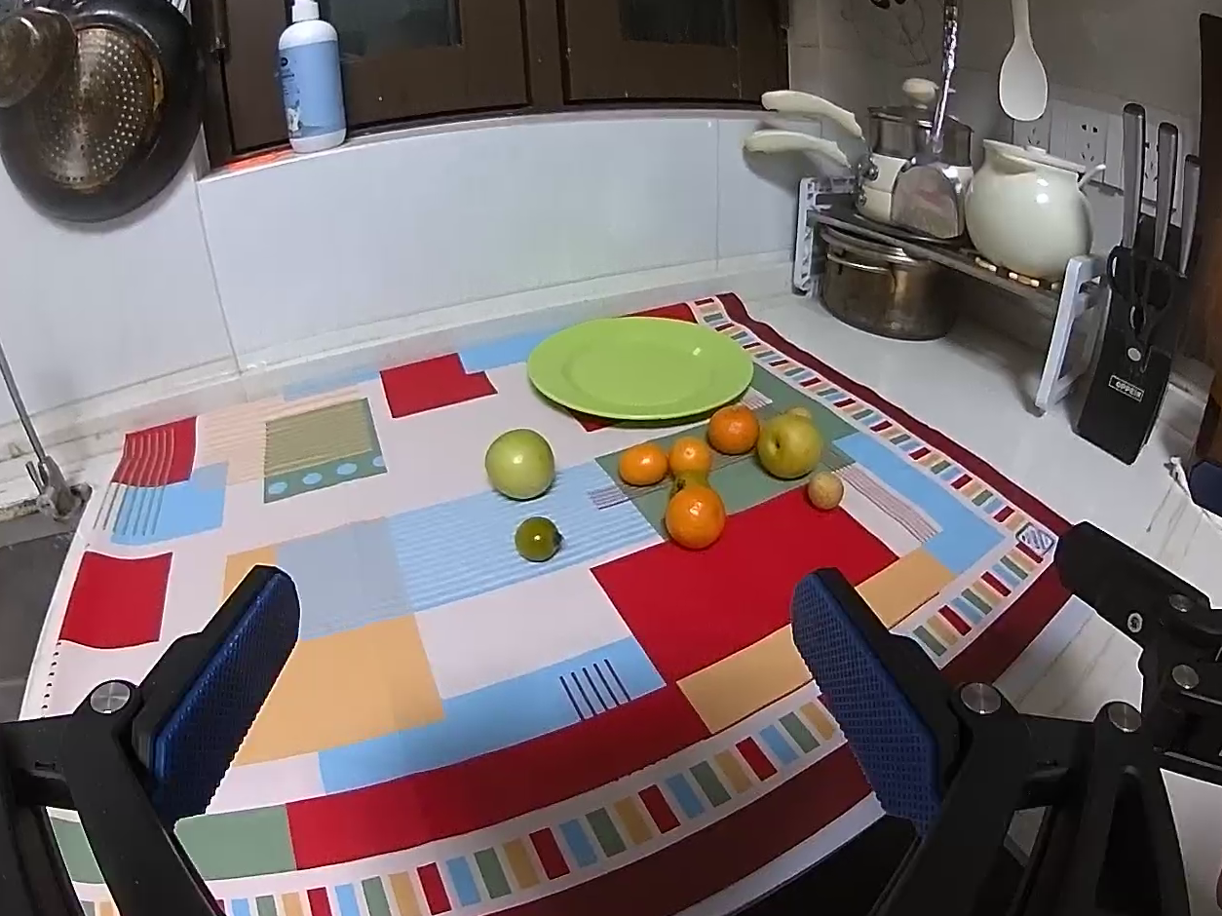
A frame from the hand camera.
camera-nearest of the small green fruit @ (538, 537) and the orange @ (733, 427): small green fruit
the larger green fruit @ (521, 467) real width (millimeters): 48
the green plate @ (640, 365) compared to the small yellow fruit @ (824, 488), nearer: small yellow fruit
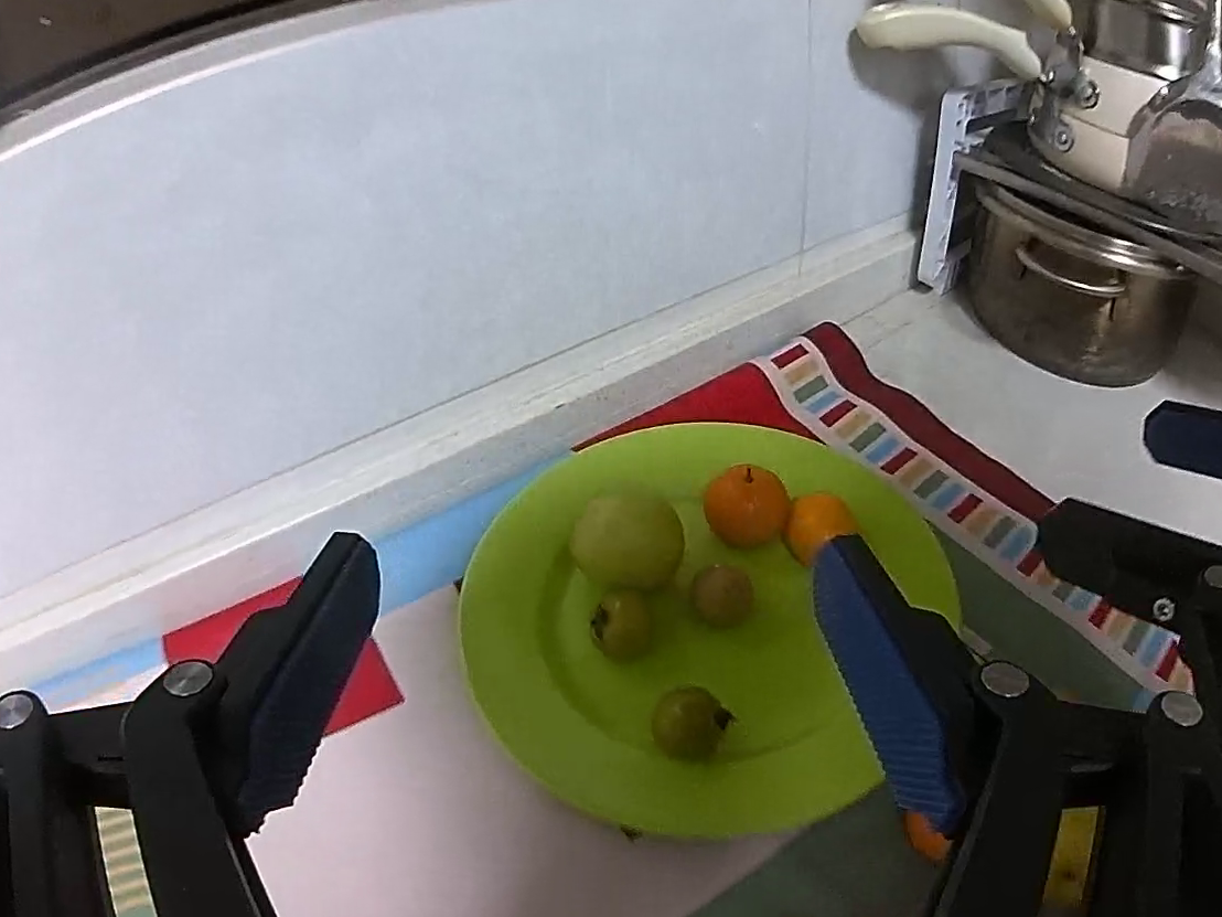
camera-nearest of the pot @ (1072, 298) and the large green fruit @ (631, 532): large green fruit
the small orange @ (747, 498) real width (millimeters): 39
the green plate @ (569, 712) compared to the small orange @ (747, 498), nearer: green plate
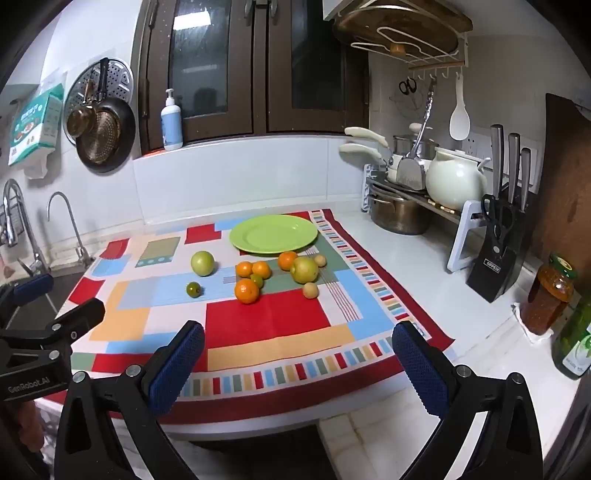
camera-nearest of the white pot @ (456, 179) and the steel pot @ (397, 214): white pot
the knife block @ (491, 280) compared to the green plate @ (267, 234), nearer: knife block
